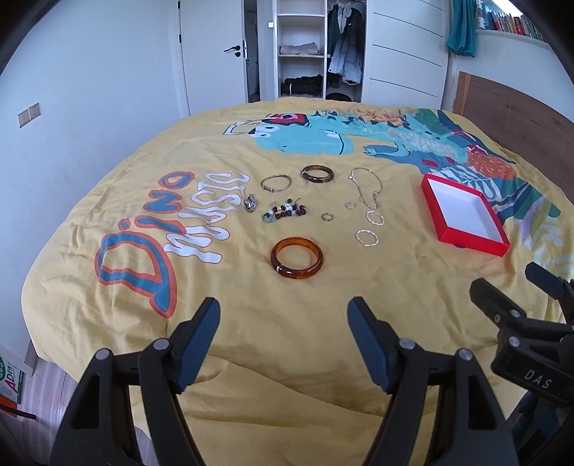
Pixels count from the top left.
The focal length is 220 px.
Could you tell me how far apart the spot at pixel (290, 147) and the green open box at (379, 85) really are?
not in the image

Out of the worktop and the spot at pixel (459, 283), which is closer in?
not in view

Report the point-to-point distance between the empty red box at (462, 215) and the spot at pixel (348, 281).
about 38.4 cm

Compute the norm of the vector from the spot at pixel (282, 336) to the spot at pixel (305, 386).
about 6.5 cm

